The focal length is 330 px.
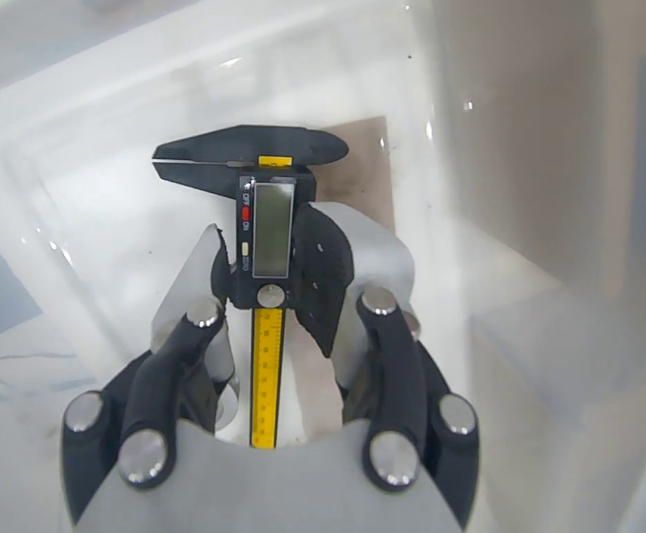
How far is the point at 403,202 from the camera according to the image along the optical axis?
0.474 feet

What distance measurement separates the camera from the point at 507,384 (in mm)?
163

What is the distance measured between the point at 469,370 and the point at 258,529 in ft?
0.562

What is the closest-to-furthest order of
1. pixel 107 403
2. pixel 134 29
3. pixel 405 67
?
pixel 107 403, pixel 134 29, pixel 405 67

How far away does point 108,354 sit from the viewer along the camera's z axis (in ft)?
0.524

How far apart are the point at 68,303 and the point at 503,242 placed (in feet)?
0.623

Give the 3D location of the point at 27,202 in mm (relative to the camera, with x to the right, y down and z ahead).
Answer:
(-122, -26, 116)

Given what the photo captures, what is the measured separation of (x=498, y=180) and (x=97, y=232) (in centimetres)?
15.8

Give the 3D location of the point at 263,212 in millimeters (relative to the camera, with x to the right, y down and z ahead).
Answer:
(-19, -18, 107)

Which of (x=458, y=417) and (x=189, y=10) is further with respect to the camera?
(x=189, y=10)

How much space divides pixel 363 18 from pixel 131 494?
14.4 cm

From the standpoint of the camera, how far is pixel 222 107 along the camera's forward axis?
11.4 cm

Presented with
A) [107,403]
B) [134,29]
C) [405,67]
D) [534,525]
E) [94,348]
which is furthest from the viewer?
[534,525]

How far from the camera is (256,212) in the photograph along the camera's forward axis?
0.350 ft

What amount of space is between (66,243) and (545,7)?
0.588ft

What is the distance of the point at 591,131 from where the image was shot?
7.6 centimetres

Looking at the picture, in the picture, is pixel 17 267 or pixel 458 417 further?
pixel 17 267

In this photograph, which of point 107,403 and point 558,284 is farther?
point 558,284

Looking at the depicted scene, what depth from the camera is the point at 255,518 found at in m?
0.053

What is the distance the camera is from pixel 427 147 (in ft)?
0.441

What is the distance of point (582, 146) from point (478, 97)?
43 millimetres

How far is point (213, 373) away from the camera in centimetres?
8.4

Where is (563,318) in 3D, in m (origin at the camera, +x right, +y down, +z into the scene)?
(0.073, 0.016, 0.110)
